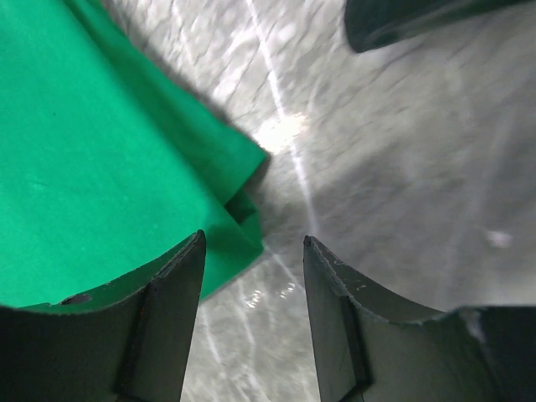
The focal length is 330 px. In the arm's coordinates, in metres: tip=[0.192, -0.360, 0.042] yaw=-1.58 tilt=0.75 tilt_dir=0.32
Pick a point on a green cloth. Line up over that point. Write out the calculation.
Green cloth: pixel (118, 165)
Going straight down, the gripper lands at: (259, 236)
Gap right in the image ~ -0.075 m
Gap up in the image ~ 0.032 m
Image right, in the arm's axes = (cos(yaw), sin(yaw)) = (cos(-1.58), sin(-1.58)) = (-0.009, -1.000)
Image up, in the arm's axes = (-sin(yaw), cos(yaw)) = (1.000, -0.009)
Move = gap right * image right + gap up * image up = -0.075 * (-0.009, -1.000) + 0.032 * (1.000, -0.009) = (0.033, 0.075) m
New position = tip + move = (0.192, -0.360) + (0.033, 0.075) = (0.225, -0.285) m
Length of the move = sqrt(0.033**2 + 0.075**2) = 0.082 m
Lined up before moving (within 0.02 m)? 0.082 >= 0.02, so no
